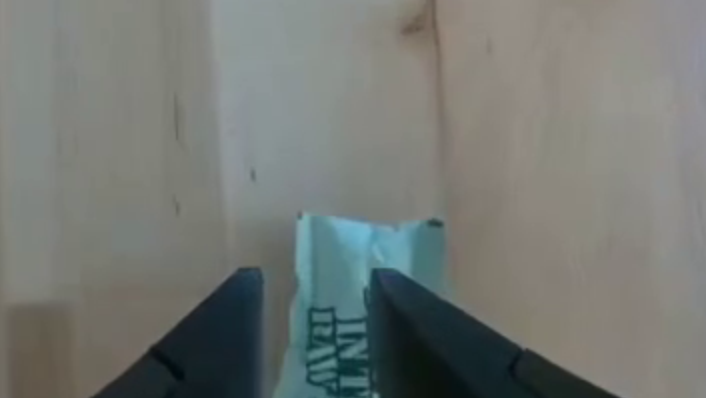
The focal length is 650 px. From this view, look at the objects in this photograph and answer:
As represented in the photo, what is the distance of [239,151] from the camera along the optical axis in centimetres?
12.8

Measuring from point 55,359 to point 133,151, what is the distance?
4.3 cm

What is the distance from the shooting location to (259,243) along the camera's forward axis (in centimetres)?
12.6

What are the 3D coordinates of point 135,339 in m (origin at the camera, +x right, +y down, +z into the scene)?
(-0.042, 0.027, 0.122)

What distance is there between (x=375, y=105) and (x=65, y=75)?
6.3cm

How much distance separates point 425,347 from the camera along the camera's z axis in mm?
81

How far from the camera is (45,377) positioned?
0.391ft

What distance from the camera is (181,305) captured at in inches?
4.86

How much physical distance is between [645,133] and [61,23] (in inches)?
4.70

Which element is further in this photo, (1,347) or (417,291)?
(1,347)

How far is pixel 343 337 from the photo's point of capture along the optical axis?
0.389 ft

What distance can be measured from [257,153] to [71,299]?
4.6cm

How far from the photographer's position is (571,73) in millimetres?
136

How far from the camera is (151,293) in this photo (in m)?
0.123

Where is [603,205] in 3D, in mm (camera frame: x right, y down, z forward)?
(48, 1, 134)

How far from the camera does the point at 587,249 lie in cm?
13.3

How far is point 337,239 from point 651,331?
6.3 centimetres

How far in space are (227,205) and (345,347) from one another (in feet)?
0.116

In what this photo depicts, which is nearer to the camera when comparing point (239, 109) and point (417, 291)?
point (417, 291)

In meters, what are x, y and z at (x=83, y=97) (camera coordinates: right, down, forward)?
(-0.054, -0.021, 0.125)

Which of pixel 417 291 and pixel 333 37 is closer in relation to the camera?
pixel 417 291
